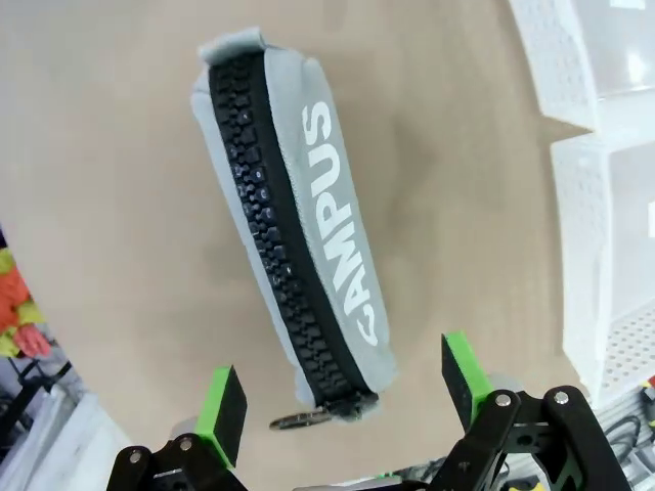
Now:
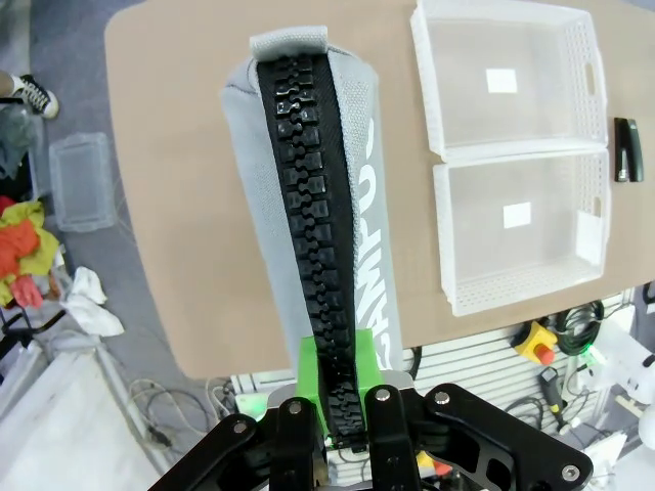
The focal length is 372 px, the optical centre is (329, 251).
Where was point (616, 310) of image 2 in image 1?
out of view
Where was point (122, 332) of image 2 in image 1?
hidden
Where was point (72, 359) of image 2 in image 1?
[96, 402]
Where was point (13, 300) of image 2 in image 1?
[21, 351]
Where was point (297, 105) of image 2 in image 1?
moved
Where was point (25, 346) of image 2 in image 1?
[48, 391]
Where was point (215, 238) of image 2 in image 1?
[165, 332]
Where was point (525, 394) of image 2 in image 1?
[624, 413]
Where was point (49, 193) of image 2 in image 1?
hidden
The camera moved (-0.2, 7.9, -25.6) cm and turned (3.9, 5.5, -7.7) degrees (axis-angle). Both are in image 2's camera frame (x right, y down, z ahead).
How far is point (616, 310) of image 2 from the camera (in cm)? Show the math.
Same point in image 1: out of view, so can't triangulate
Estimated depth ~ 76.0 cm
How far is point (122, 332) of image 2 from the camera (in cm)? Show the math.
Same point in image 1: hidden, so can't triangulate
Estimated depth ~ 149.3 cm
